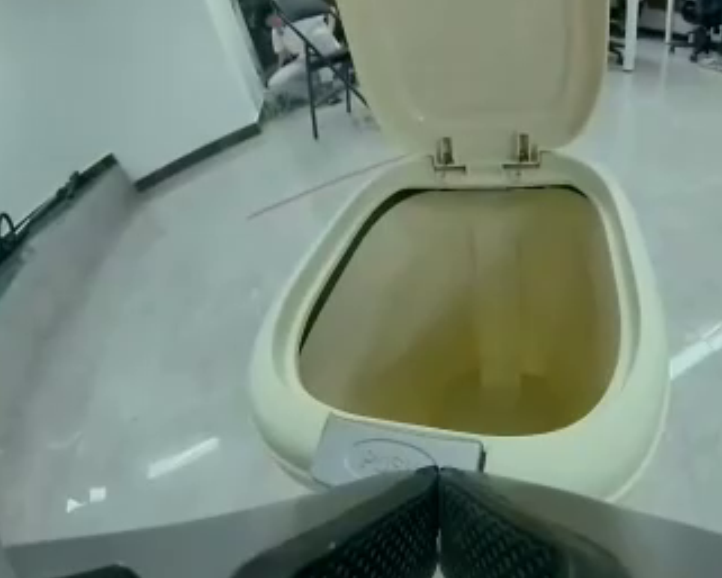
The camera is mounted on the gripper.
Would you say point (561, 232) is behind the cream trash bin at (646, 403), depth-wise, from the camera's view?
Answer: Yes.
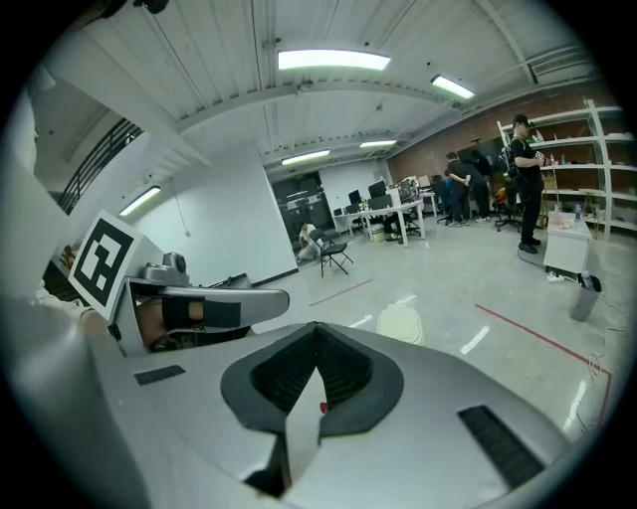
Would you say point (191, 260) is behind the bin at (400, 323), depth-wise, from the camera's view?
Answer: Yes.
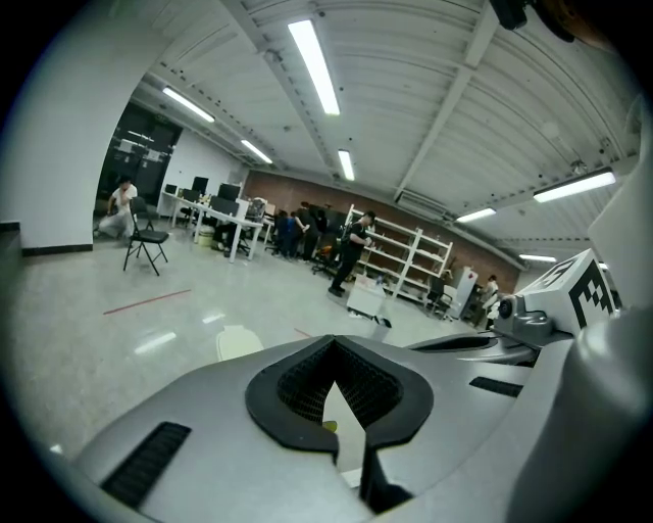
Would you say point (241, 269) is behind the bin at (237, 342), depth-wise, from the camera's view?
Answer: Yes.
